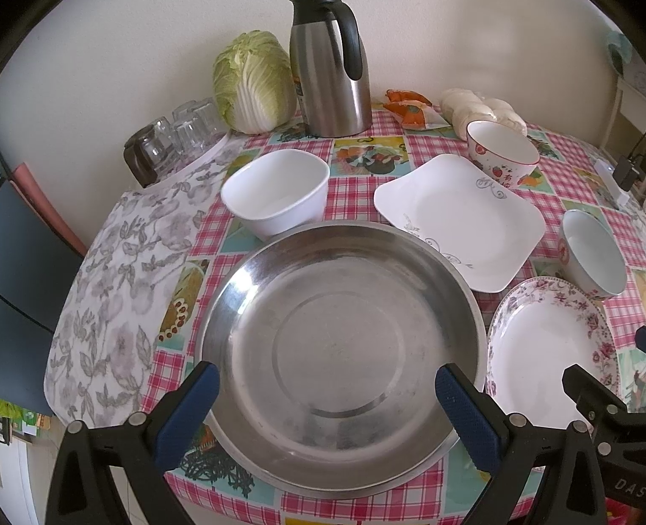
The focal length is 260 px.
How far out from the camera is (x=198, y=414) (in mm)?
77

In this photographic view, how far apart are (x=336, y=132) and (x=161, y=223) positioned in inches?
12.79

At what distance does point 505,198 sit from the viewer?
0.258 m

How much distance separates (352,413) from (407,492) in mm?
81

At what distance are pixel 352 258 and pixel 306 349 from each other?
3.87 inches

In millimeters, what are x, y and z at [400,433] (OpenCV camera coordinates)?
(59, 129, 161)

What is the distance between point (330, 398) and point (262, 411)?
0.192 feet

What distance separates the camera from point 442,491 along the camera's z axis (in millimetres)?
123

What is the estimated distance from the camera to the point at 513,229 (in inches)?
9.45

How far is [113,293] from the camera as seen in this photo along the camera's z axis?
0.299 m

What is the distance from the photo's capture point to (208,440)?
17.0cm

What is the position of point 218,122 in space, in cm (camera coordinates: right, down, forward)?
(-22.0, -30.4, 46.6)

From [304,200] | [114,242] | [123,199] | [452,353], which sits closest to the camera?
[452,353]

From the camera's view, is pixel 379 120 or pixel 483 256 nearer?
pixel 483 256

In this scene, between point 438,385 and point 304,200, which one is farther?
point 304,200

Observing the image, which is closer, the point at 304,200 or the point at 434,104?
the point at 304,200

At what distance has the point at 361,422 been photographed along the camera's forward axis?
6.79 inches

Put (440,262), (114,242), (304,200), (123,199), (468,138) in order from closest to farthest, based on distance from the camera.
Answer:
1. (440,262)
2. (304,200)
3. (468,138)
4. (114,242)
5. (123,199)

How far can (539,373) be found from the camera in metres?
0.156

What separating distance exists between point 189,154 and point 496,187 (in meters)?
0.533

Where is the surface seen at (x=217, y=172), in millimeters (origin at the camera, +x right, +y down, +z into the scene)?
(-183, -161, 414)

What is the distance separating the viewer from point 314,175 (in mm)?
281

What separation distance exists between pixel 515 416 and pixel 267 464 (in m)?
0.162
